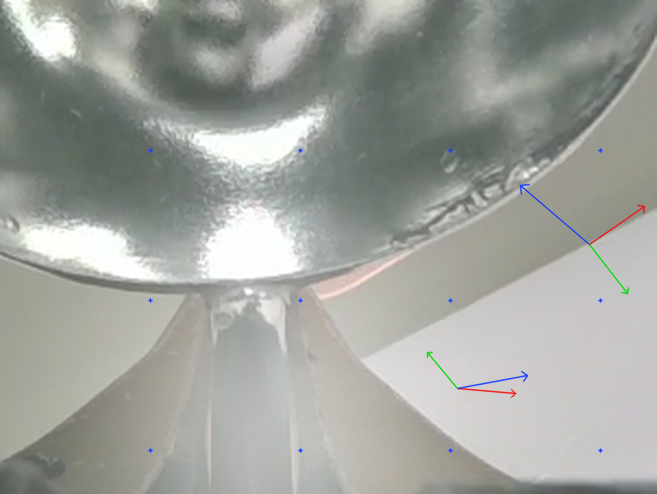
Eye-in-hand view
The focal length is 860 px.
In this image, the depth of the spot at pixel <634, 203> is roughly 60.1 cm.
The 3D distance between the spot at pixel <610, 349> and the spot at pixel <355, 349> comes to 18.7 cm.
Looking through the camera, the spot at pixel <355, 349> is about 58.4 cm away.
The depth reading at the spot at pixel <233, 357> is 11.2 cm.
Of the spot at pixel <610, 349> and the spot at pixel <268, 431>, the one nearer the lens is the spot at pixel <268, 431>.
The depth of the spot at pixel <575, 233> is 59.7 cm.
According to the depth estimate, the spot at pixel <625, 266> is 65.7 cm from the camera.
